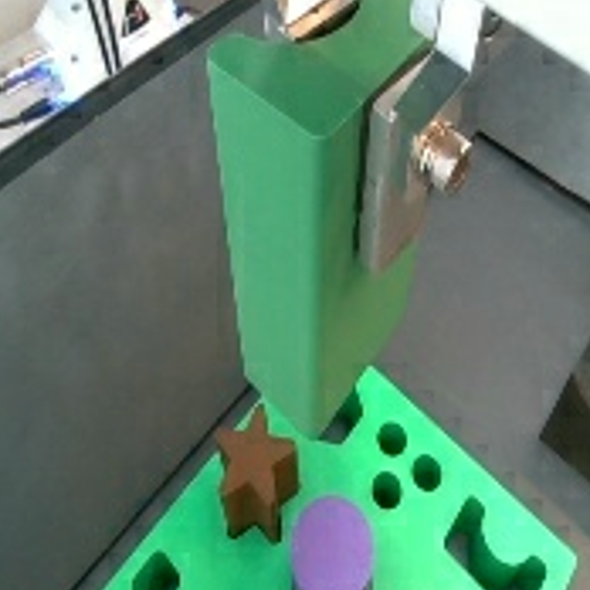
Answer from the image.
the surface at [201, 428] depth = 17.7 inches
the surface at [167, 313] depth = 17.2 inches
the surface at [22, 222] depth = 14.9 inches
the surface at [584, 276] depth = 20.8 inches
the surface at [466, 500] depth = 14.6 inches
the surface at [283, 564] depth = 14.0 inches
